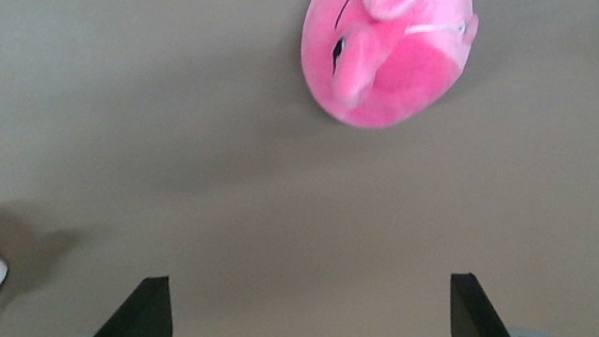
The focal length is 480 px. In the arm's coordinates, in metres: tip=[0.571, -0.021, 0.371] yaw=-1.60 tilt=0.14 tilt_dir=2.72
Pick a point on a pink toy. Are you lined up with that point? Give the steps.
Pink toy: pixel (391, 21)
Where the gripper would land: (349, 79)
Gap right in the picture ≈ 0.038 m
Gap up in the picture ≈ 0.074 m
Picture right, in the arm's axes = (cos(yaw), sin(yaw)) = (cos(-1.60), sin(-1.60)) = (-0.029, -1.000)
Picture up, in the arm's axes = (-sin(yaw), cos(yaw)) = (1.000, -0.029)
Move = gap right × picture right + gap up × picture up = 0.038 × (-0.029, -1.000) + 0.074 × (1.000, -0.029) = (0.073, -0.040) m
Target = tip + move = (0.571, -0.021) + (0.073, -0.040) = (0.644, -0.061) m
Distance to move = √(0.073² + (-0.040)²) = 0.083 m
Lined up (within 0.02 m)? 0.083 ≥ 0.02, so no
